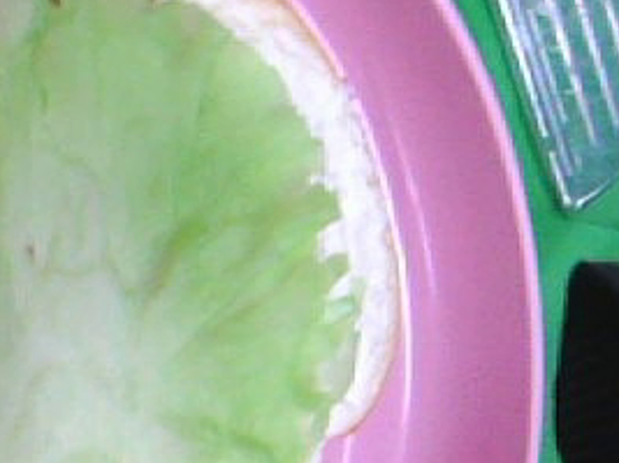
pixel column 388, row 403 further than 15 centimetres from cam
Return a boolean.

True

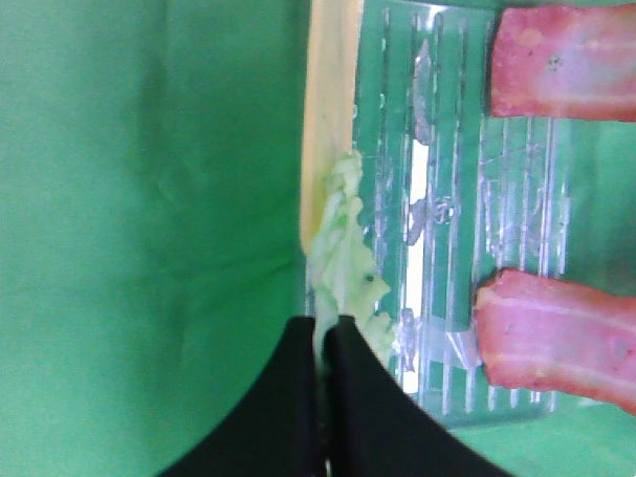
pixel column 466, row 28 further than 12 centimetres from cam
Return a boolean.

True

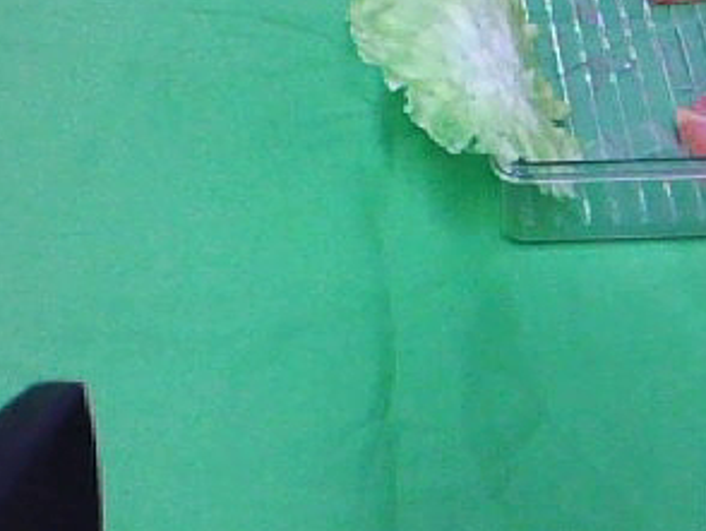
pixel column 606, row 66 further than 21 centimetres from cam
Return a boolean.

True

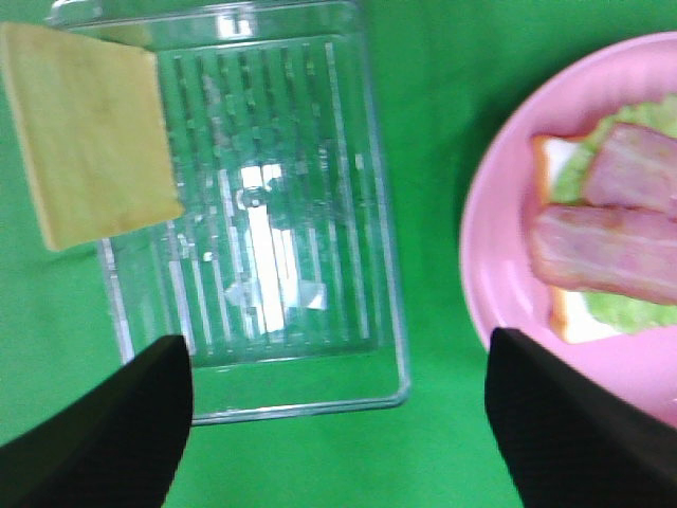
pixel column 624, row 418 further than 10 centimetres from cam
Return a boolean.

False

